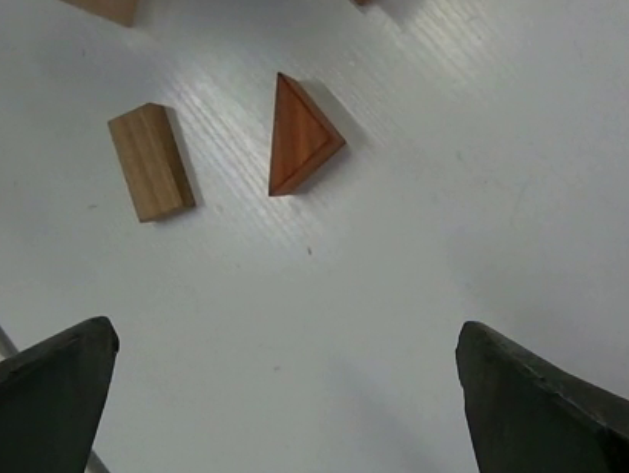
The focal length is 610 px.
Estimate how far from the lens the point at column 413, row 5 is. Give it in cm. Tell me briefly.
About 29.5 cm.
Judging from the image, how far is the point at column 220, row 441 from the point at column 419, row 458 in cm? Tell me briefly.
Somewhere around 11.6 cm.
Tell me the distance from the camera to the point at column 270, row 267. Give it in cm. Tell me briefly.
32.9 cm from the camera.
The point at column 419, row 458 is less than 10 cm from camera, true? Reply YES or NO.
NO
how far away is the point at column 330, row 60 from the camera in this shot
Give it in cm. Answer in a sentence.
It's about 30.9 cm away.
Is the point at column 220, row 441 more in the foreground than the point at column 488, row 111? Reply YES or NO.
NO
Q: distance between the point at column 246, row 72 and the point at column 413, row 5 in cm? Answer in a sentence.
That's roughly 9.2 cm.
